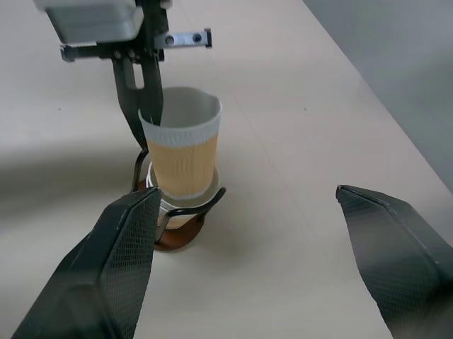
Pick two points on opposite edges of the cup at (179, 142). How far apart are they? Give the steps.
Actual span ~ 6.1 cm
Endpoints: (146, 139), (216, 147)
Span in pixels = sqrt((216 - 146)**2 + (147 - 139)**2) = 70 px
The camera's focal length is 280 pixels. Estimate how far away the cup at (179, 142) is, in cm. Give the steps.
Distance from the camera = focal length * actual span / span in pixels = 280 * 6.1 / 70 = 24.4 cm
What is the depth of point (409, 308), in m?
0.066
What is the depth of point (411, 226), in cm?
6.9
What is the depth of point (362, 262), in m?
0.084
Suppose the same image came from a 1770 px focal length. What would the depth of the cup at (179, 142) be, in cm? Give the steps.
Distance from the camera = focal length * actual span / span in pixels = 1770 * 6.1 / 70 = 154.2 cm
